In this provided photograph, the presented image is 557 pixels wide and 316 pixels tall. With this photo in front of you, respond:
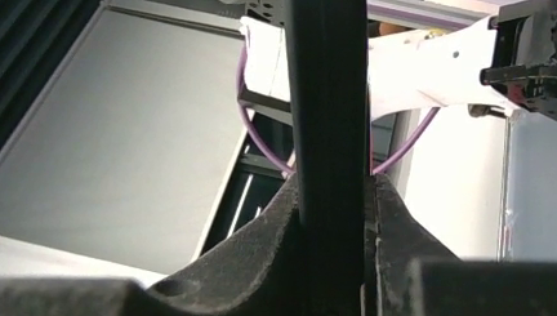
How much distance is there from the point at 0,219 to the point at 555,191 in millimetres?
2808

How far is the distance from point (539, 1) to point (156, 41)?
10.616 feet

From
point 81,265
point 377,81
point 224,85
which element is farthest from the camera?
point 224,85

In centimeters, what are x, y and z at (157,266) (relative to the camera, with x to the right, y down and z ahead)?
(-54.4, 49.9, 277.8)

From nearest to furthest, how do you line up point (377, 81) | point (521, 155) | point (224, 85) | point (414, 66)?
1. point (414, 66)
2. point (377, 81)
3. point (521, 155)
4. point (224, 85)

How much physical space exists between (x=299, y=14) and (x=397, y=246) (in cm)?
4.1

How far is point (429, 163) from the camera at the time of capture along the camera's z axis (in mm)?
2236

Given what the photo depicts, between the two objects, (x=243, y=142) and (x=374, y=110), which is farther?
(x=243, y=142)

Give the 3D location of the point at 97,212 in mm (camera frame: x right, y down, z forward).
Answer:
(-862, 256, 2925)

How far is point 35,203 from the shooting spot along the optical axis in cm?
295.6

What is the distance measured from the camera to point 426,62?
45.4 centimetres

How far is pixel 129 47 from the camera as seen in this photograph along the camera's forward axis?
3.423 metres

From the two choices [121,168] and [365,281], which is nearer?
[365,281]

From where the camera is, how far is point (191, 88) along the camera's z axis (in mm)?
3262

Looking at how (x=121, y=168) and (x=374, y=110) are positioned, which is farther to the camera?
(x=121, y=168)

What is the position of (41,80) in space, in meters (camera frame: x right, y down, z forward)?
(-1.266, -0.430, 3.256)

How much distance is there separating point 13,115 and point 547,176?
2.986 meters

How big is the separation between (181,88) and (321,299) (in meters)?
3.231

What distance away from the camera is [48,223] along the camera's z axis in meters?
2.902

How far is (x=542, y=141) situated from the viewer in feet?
2.439

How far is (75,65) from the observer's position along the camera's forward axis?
132.82 inches

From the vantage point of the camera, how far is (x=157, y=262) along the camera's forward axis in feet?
9.144

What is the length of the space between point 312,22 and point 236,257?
0.125ft
